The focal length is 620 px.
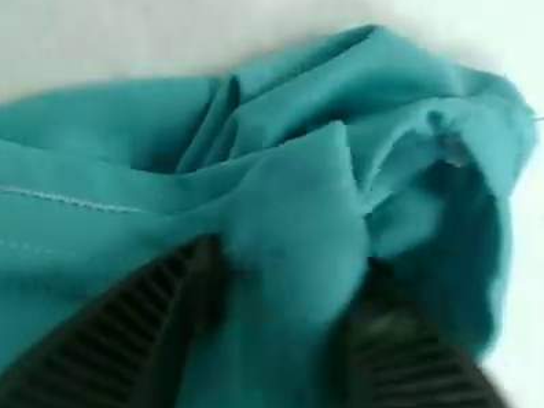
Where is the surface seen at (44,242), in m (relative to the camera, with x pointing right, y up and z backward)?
(-0.050, -0.008, -0.136)

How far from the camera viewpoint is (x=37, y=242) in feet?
0.445

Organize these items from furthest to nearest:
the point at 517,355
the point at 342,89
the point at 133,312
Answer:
1. the point at 517,355
2. the point at 342,89
3. the point at 133,312

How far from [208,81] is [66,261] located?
51 millimetres

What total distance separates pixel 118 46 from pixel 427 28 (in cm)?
7.3

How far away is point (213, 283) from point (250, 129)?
33mm

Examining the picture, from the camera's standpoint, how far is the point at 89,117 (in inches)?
5.48

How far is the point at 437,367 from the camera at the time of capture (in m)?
0.094

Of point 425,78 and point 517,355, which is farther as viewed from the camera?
point 517,355

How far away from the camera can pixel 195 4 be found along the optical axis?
0.465 ft

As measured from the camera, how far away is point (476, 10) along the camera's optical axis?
0.145 metres

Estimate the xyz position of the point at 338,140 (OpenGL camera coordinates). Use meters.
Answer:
(0.012, 0.012, -0.116)

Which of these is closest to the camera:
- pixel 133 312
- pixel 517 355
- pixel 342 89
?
pixel 133 312

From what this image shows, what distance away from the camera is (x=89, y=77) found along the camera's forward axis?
0.469 feet

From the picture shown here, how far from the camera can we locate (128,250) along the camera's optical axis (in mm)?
137

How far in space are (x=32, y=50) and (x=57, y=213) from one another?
3.9cm

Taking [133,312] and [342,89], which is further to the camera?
[342,89]

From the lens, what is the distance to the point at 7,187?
0.447 feet

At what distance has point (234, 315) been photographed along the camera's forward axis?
12.5cm

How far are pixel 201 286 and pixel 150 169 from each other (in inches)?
1.40

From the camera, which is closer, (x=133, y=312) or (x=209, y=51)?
(x=133, y=312)

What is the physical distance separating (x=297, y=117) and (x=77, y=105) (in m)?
0.051

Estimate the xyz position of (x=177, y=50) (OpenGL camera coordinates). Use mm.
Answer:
(-22, 36, -143)
